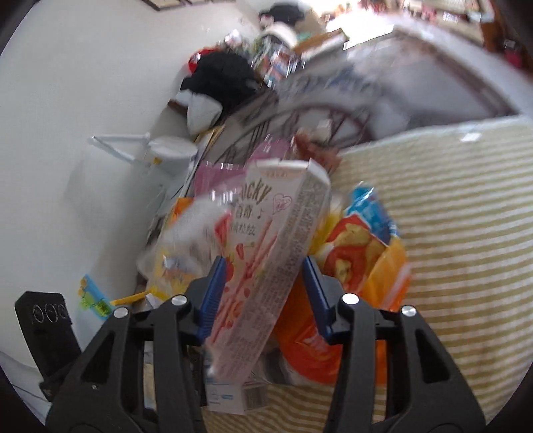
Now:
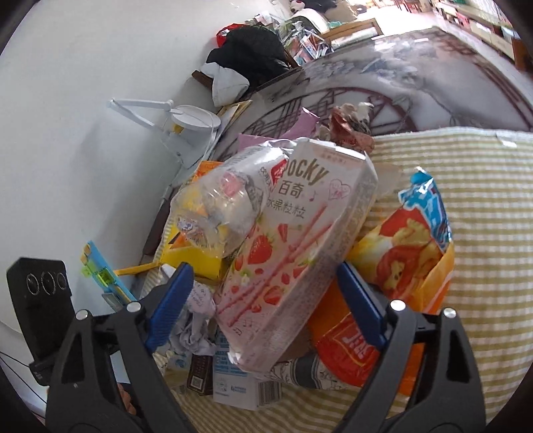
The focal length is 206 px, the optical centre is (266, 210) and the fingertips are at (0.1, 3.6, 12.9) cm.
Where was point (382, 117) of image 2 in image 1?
[342, 131]
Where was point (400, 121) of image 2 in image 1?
[360, 132]
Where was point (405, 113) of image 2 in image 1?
[364, 124]
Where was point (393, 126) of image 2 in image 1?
[353, 139]
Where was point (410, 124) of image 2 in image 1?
[368, 135]
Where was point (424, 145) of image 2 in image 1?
[381, 154]
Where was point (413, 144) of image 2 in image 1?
[371, 155]
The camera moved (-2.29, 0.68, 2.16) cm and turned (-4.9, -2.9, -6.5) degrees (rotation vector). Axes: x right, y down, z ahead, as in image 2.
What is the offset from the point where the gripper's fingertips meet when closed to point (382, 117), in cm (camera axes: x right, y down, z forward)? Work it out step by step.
In image 1: (342, 131)
Lens distortion: too large to triangulate
Depth by eye ≈ 22.3 cm
Right of the camera ≈ 15.5 cm
Down from the camera ≈ -12.4 cm
From the fingertips = (right, down, depth) - fingertips = (15.5, -12.4, 22.3) - (0.1, 3.6, 12.9) = (15.4, -16.0, 9.4) cm
Would closing now pinch that exact spot? no
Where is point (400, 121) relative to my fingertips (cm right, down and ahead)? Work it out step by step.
In image 1: (360, 132)
Lens distortion: too large to triangulate
Depth by eye ≈ 20.0 cm
Right of the camera ≈ 16.9 cm
Down from the camera ≈ -11.2 cm
From the fingertips = (right, down, depth) - fingertips = (16.9, -11.2, 20.0) - (0.1, 3.6, 12.9) = (16.8, -14.8, 7.1) cm
Would closing now pinch that exact spot? no
